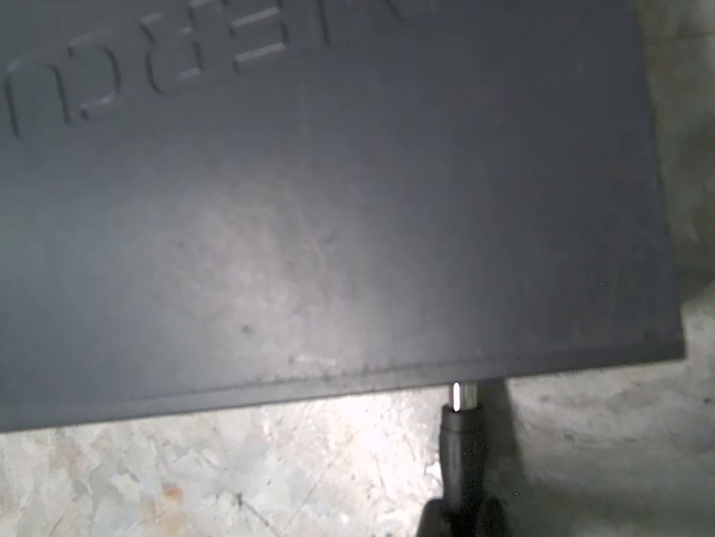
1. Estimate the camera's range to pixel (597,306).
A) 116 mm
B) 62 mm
B
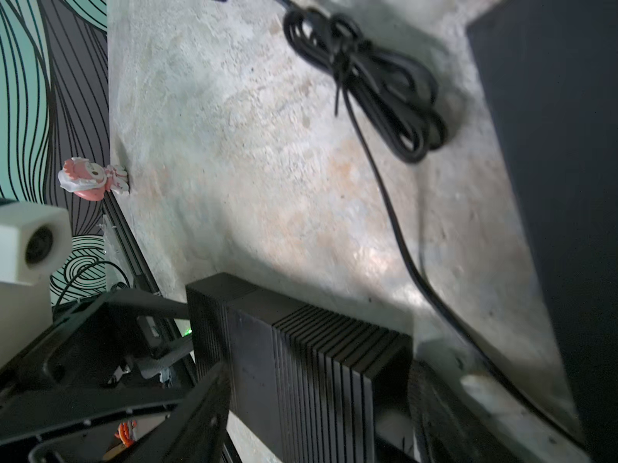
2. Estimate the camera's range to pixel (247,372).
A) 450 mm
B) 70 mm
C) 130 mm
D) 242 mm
C
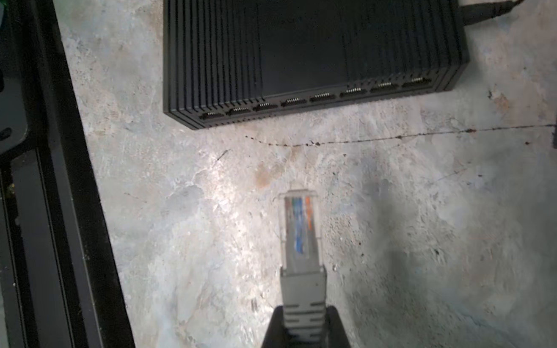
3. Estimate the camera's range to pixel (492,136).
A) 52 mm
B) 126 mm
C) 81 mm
B
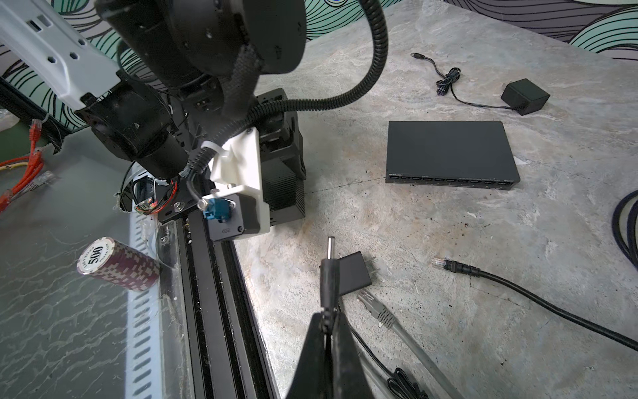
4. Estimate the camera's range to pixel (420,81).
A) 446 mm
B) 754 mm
A
